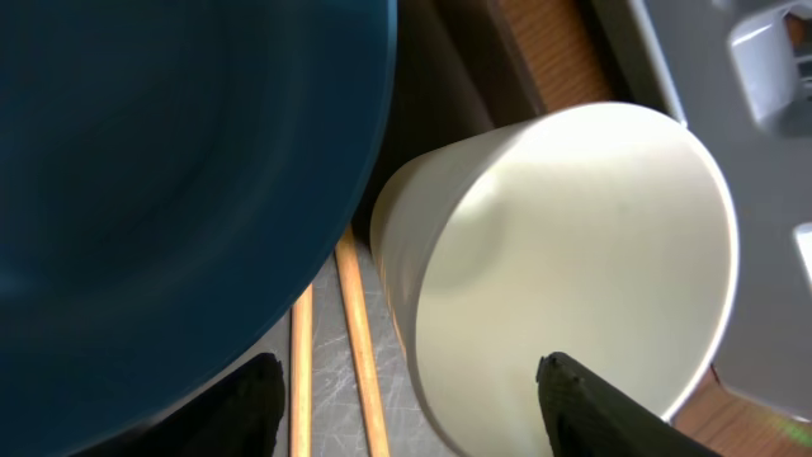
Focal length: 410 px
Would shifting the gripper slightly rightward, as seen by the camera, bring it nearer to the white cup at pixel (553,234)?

yes

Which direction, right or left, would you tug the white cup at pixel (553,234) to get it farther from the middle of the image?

right

